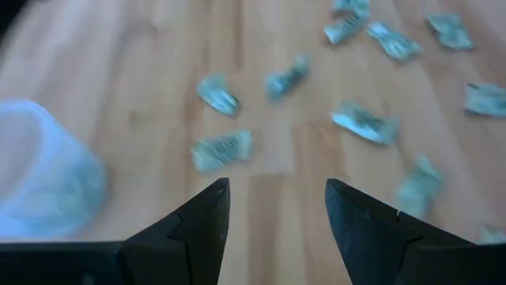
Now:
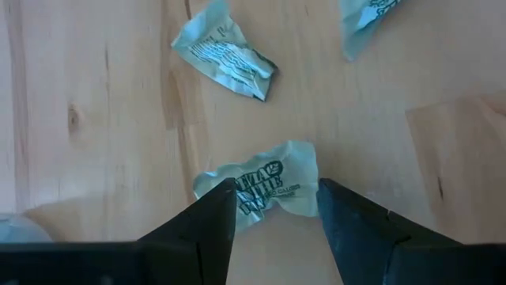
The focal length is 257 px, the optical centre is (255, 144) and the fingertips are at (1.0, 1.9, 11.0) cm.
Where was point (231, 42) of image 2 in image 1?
[222, 90]
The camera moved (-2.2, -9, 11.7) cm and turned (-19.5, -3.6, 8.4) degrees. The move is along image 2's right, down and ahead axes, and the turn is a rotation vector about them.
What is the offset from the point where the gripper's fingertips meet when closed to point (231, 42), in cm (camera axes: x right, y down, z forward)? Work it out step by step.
In image 1: (222, 90)
Lens distortion: small
Corrected for the turn = (222, 90) rotated by (19.5, 3.6, -8.4) degrees = (219, -6)
Shift in y = -6 - 42 = -48 px
Pixels from centre = -6 - 144 = -150 px
Depth = (focal length * move down - pixels from centre * move ahead) / shift = (257 * (-9) - (-150) * 11.7) / (-48) = (-2313 - (-1755)) / (-48) = -558 / (-48) = 11.6 cm
Right of the camera = (x - centre x) * depth / focal length = (231 - 255) * 11.6 / 257 = -1.1 cm
Down from the camera = (y - centre y) * depth / focal length = (42 - 144) * 11.6 / 257 = -4.6 cm
Offset = (right, down, depth) - fingertips = (-1.1, -4.6, 11.6) - (1.0, 1.9, 11.0) = (-2.1, -6.5, 0.6) cm
Would closing now pinch that exact spot? no
